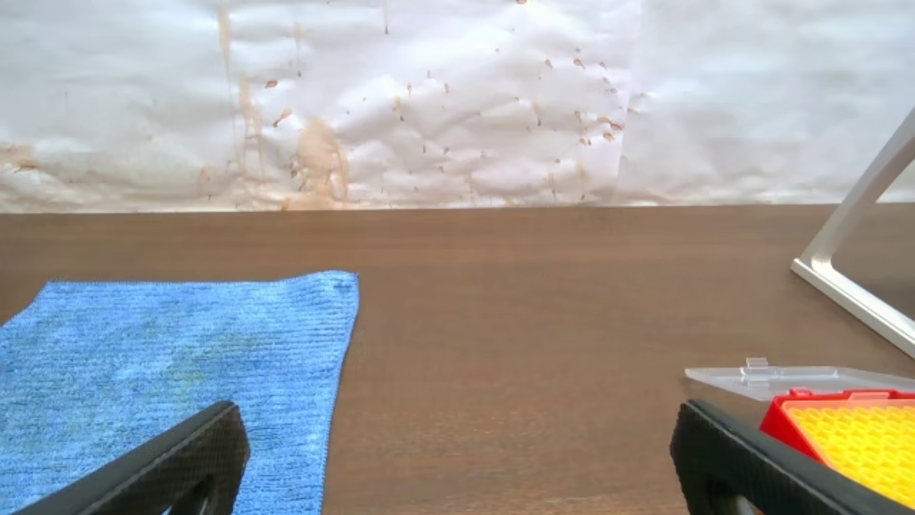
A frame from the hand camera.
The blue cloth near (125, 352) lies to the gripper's left.
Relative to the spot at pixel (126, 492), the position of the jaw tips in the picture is higher.
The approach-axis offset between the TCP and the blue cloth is 204 millimetres.
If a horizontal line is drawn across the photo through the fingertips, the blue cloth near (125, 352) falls above it.
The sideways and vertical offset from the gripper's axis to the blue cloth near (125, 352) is 269 millimetres to the left and 154 millimetres down.
